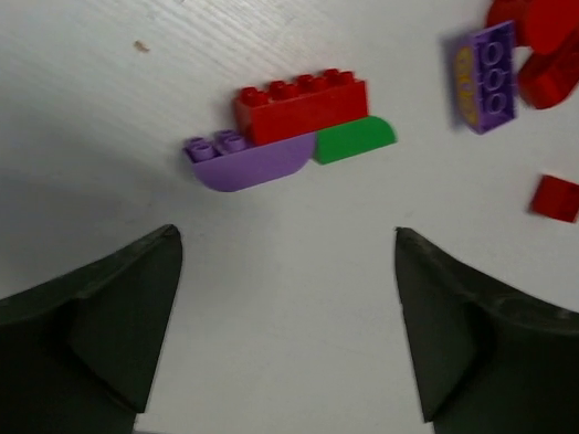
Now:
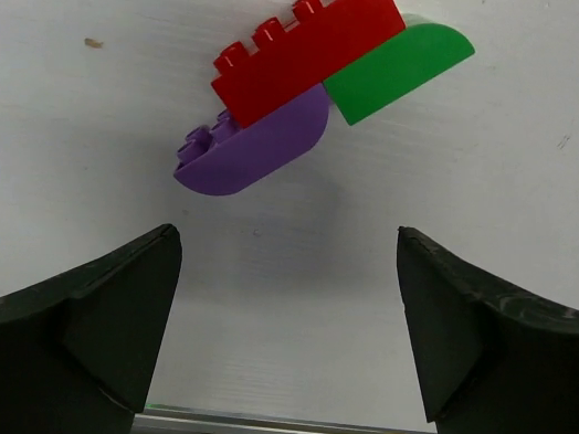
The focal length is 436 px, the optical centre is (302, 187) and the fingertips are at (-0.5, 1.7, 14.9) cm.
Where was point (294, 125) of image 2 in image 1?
[290, 154]
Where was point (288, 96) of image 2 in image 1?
[293, 134]
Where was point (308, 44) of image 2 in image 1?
[312, 105]
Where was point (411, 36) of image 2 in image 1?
[370, 121]
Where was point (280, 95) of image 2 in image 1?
[288, 131]
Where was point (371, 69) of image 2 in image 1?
[345, 132]
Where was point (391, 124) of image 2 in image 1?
[331, 174]
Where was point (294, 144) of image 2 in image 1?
[284, 167]
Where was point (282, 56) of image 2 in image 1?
[296, 107]
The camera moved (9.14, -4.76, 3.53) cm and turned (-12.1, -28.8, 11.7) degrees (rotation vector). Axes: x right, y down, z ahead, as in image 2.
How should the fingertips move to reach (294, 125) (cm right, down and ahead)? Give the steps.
In image 1: (290, 154)
Lens distortion: small
With the camera's turn undone = (290, 154) rotated by (12.1, 28.8, -11.7) degrees = (511, 25)
Shift in x = 511 - 294 = 217 px
Pixels from centre = 511 - 302 = 209 px
Depth = (focal length · move right - pixels from centre · move ahead) / shift = (436 · 9.14 - 209 · 3.53) / 217 = (3985.04 - 737.77) / 217 = 3247.27 / 217 = 15.0 cm
Right of the camera = (x - centre x) · depth / focal length = (294 - 302) · 15.0 / 436 = -0.3 cm
Down from the camera = (y - centre y) · depth / focal length = (125 - 187) · 15.0 / 436 = -2.1 cm
From the fingertips = (right, down, depth) - fingertips = (-0.3, -2.1, 15.0) - (-0.5, 1.7, 14.9) = (0.2, -3.8, 0.1) cm
Between the fingers? no
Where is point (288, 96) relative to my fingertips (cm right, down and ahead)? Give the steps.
In image 1: (293, 134)
Lens distortion: small
With the camera's turn undone = (293, 134) rotated by (12.1, 28.8, -11.7) degrees = (511, 0)
Shift in x = 511 - 288 = 223 px
Pixels from centre = 511 - 302 = 209 px
Depth = (focal length · move right - pixels from centre · move ahead) / shift = (436 · 9.14 - 209 · 3.53) / 223 = (3985.04 - 737.77) / 223 = 3247.27 / 223 = 14.6 cm
Right of the camera = (x - centre x) · depth / focal length = (288 - 302) · 14.6 / 436 = -0.5 cm
Down from the camera = (y - centre y) · depth / focal length = (96 - 187) · 14.6 / 436 = -3.0 cm
From the fingertips = (right, down, depth) - fingertips = (-0.5, -3.0, 14.6) - (-0.5, 1.7, 14.9) = (0.0, -4.7, -0.3) cm
Between the fingers? no
